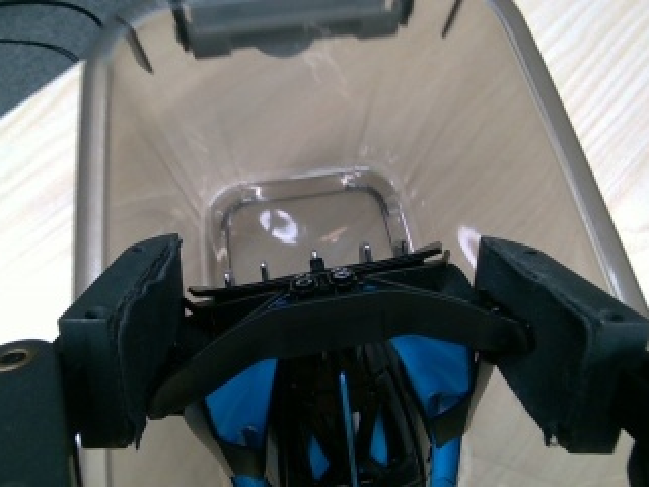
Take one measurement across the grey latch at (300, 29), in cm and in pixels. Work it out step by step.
Physical size ≈ 9.5 cm
Endpoints: (177, 29), (396, 29)
Size in pixels = 396 - 177 = 219 px
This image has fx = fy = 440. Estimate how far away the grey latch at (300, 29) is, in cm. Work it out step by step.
Depth = focal length × physical size / size in pixels = 440 × 9.5 / 219 = 19.1 cm
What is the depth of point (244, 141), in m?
0.296
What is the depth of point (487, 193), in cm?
28.2
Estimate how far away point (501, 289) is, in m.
0.090
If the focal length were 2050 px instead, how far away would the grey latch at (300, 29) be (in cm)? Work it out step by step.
Depth = focal length × physical size / size in pixels = 2050 × 9.5 / 219 = 88.9 cm
